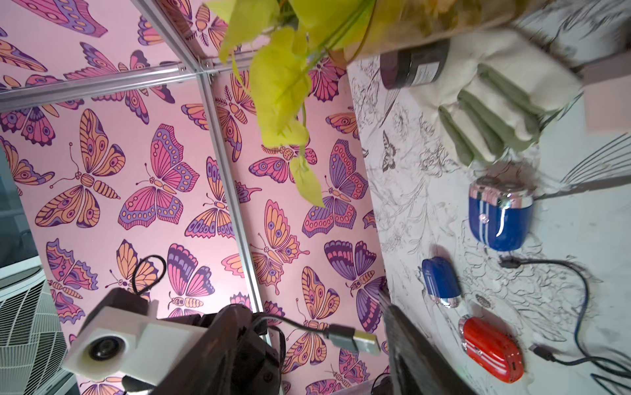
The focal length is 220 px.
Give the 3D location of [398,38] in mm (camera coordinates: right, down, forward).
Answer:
(70, -114, 176)

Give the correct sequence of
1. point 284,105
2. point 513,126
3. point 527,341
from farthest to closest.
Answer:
1. point 527,341
2. point 513,126
3. point 284,105

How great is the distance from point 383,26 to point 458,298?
368 mm

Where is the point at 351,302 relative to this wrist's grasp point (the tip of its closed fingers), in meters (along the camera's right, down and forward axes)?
(0.137, 0.287, 0.644)

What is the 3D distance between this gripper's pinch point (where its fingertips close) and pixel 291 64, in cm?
13.5

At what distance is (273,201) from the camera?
68.6 cm

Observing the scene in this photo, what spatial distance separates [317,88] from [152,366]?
2.229ft

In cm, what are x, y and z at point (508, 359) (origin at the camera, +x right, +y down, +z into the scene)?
(23.8, 18.5, 26.5)

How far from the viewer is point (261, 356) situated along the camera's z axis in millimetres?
190

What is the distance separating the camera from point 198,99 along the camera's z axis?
0.634m

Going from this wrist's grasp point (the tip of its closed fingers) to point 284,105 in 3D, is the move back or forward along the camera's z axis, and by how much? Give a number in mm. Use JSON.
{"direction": "forward", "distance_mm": 32}

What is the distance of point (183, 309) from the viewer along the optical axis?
0.677 metres

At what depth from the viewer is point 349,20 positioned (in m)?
0.154

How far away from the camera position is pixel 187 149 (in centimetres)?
64.2

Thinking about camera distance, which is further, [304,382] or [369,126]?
[304,382]

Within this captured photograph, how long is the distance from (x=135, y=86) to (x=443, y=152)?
0.752m

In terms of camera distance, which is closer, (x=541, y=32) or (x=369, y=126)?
(x=541, y=32)

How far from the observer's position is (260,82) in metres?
0.121

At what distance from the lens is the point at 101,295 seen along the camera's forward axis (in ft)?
2.125

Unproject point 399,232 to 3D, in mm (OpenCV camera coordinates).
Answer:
(205, 83, 507)

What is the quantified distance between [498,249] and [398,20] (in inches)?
9.26

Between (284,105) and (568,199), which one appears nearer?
(284,105)

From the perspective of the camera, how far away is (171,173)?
2.106ft

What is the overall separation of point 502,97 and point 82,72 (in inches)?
33.09

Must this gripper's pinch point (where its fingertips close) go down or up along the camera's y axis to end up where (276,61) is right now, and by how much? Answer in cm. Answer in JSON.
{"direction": "up", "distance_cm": 12.4}

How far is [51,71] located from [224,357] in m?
0.792

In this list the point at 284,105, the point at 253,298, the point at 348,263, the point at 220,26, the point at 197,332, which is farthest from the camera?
the point at 348,263
